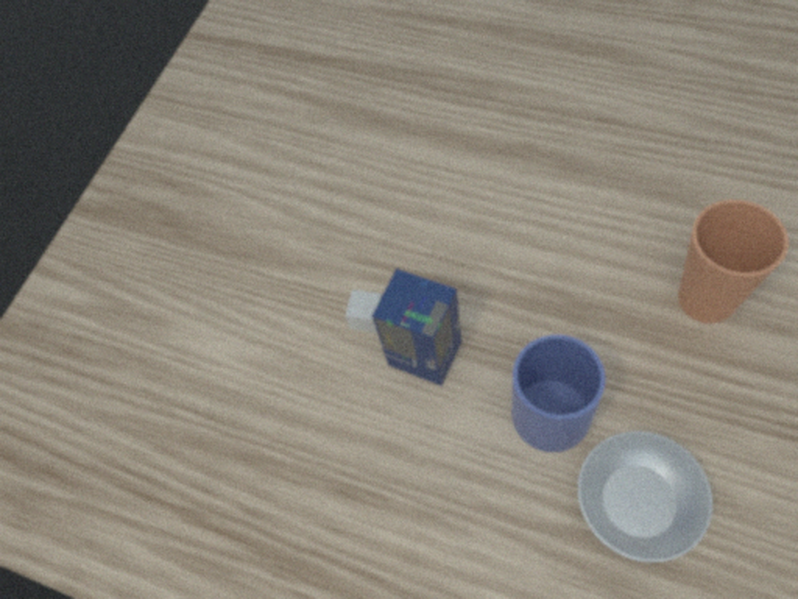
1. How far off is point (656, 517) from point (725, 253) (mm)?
240 millimeters
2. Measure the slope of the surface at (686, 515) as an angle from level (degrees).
35°
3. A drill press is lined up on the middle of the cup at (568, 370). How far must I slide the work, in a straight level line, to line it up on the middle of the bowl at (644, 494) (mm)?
100 millimeters
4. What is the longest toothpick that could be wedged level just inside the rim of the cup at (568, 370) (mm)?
63 millimeters
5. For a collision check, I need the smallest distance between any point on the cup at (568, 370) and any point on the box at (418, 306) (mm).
64 millimeters
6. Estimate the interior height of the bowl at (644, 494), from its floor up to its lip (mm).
23 millimeters
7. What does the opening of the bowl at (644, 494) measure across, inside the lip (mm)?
99 millimeters
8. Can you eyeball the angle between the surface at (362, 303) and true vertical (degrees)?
90°
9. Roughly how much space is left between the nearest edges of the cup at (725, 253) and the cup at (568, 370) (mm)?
115 millimeters
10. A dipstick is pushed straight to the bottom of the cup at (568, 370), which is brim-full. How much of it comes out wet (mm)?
88 millimeters
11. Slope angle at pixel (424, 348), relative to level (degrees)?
90°
